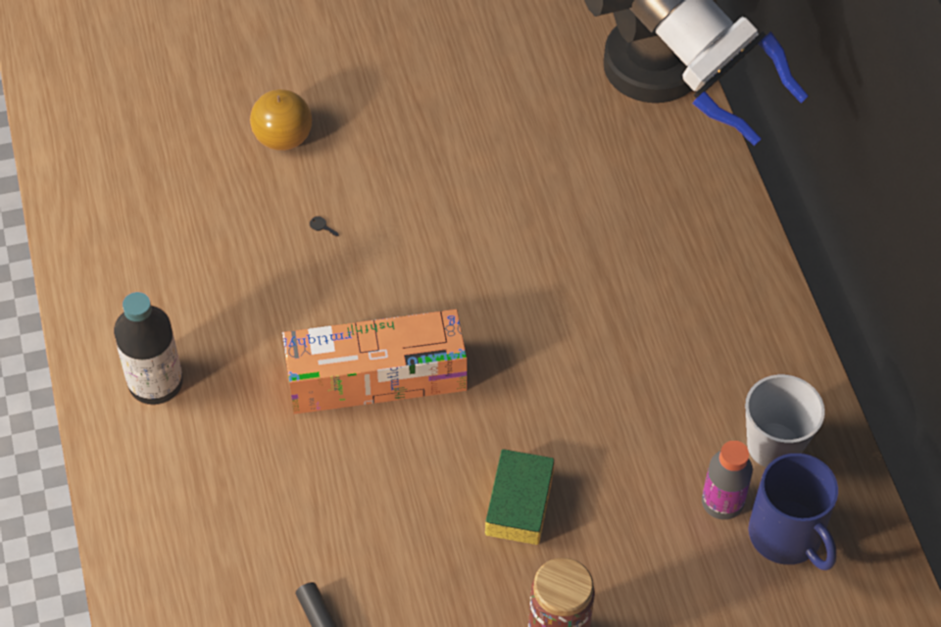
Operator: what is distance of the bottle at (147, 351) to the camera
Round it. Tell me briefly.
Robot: It's about 2.1m away.
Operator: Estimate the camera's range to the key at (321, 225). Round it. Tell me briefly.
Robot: Looks like 2.3m.
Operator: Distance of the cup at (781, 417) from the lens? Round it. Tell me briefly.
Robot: I'd say 2.2m.
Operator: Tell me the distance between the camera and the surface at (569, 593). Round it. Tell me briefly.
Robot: The depth is 1.9m.
